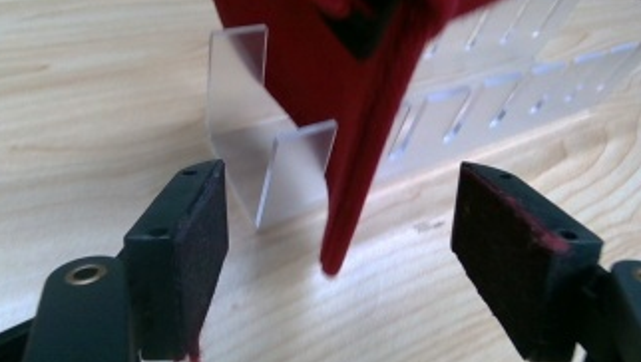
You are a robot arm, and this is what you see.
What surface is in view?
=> It is a light wooden surface with visible grain.
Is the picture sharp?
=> No, it is rather soft and blurry.
The spot located at (297, 50): more than 8 cm from the lens or not? Yes or no?
=> yes
How far off is the surface at (405, 253) from whoever took this picture?
=> 22.1 cm
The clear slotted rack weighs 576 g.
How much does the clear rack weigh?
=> The clear rack weighs 576 g.
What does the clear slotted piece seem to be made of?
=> It seems to be made of clear plastic, perhaps acrylic.
